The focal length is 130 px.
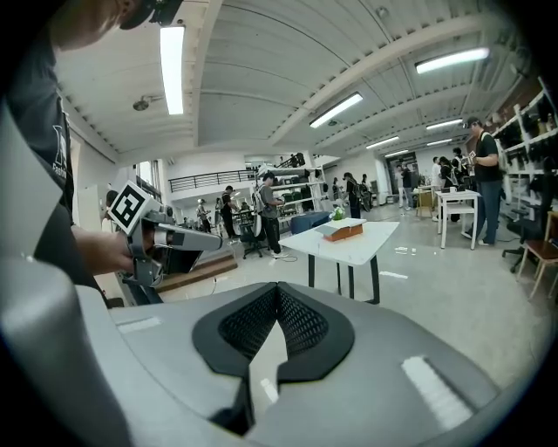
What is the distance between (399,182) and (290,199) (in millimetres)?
4325

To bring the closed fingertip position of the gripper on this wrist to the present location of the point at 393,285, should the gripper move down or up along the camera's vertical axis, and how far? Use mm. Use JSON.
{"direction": "down", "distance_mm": 654}

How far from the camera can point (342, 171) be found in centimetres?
561.9

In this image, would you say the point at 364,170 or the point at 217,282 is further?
the point at 364,170

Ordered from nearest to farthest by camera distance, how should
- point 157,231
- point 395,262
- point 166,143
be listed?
point 157,231
point 395,262
point 166,143

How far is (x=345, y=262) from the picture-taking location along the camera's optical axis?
1.750 feet

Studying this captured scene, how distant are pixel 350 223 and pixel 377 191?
5.570m

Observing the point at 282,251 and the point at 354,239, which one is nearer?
the point at 354,239

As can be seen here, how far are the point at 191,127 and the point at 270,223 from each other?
2.558 meters

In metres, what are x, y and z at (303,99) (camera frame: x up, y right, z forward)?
(2.274, 0.456, 1.963)

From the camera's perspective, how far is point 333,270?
5.557ft

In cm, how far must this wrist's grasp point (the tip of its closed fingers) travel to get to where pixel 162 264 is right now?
22.3

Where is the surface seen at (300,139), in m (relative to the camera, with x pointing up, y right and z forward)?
(2.491, 0.642, 3.718)

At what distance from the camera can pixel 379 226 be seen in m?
0.849

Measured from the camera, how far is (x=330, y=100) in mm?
2021

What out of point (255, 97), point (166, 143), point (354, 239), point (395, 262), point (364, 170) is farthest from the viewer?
point (364, 170)

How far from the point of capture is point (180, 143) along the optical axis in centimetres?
224.3

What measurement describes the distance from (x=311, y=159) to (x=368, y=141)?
2765 mm

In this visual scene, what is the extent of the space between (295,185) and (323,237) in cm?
251.5

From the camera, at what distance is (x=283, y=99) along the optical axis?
1.934 metres

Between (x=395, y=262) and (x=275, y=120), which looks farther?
(x=275, y=120)

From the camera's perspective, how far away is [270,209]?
2.555 metres

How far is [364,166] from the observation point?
4.858 metres

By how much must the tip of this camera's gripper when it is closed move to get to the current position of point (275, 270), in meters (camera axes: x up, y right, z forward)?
(-0.785, -0.070, 1.973)

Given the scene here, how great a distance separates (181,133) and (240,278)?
306.5 centimetres

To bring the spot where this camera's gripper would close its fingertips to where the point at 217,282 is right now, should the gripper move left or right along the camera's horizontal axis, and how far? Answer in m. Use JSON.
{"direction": "left", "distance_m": 1.020}

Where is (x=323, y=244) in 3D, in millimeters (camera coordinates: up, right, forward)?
(-161, 277, 795)
